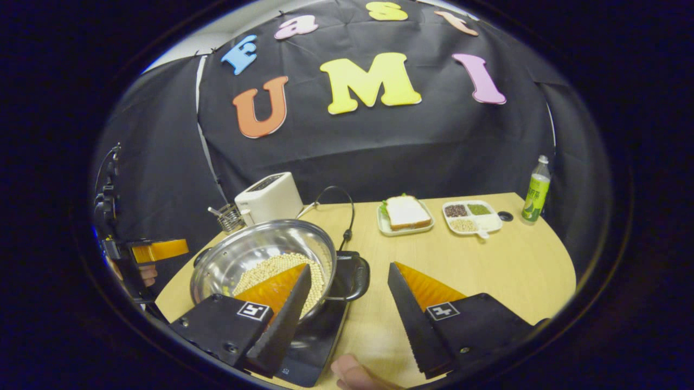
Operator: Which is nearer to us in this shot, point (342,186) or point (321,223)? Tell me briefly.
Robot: Going with point (321,223).
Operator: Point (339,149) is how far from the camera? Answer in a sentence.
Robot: I'd say 66.2 cm.
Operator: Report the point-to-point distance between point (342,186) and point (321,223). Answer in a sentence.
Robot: The distance is about 25.2 cm.
